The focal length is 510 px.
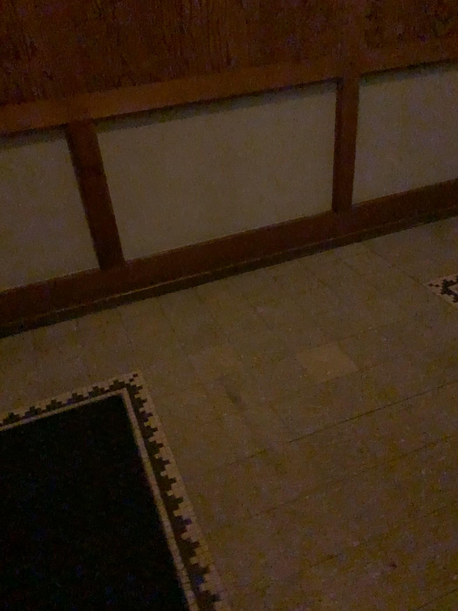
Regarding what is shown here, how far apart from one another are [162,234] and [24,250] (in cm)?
63

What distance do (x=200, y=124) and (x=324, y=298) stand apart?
0.99m

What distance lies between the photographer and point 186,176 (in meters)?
2.37

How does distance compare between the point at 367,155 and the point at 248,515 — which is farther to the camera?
the point at 367,155

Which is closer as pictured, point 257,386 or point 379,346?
point 257,386

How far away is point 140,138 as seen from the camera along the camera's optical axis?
2201 mm

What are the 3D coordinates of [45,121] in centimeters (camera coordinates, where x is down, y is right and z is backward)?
(-70, -72, -202)

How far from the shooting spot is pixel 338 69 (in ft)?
7.70

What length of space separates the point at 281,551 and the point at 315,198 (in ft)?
5.94

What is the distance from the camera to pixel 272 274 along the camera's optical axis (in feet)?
8.70

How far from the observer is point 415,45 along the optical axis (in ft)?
7.98

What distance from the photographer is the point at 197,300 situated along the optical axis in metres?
2.49

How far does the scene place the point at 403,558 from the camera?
1362 millimetres

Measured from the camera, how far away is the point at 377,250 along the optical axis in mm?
2771

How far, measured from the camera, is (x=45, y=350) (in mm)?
2256

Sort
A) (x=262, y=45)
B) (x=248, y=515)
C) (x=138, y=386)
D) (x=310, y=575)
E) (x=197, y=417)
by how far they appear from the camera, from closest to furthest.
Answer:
(x=310, y=575)
(x=248, y=515)
(x=197, y=417)
(x=138, y=386)
(x=262, y=45)

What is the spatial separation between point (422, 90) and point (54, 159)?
185 centimetres

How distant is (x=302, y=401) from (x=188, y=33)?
4.97 feet

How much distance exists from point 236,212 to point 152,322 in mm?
700

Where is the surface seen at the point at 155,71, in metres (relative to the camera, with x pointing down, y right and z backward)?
(-0.92, -0.30, -2.06)

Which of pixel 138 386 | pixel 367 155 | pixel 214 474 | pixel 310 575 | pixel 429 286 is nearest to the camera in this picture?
pixel 310 575

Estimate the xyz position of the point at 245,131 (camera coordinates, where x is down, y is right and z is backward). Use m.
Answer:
(-0.78, 0.08, -2.36)
